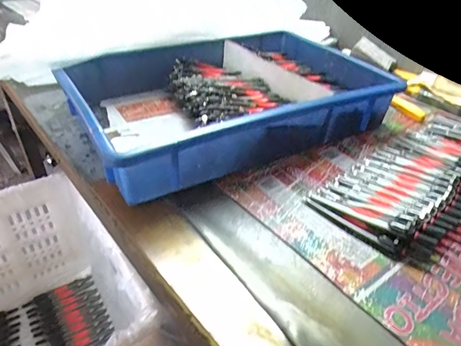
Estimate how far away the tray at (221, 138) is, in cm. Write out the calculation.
Edge pixels: (105, 172), (405, 83)
Actual size ≈ 44.5 cm
Apparent size = √((405 − 105)² + (172 − 83)²) = 313 px
Focal length ≈ 360 px
Distance from the camera = focal length × actual size / apparent size = 360 × 44.5 / 313 = 51.2 cm
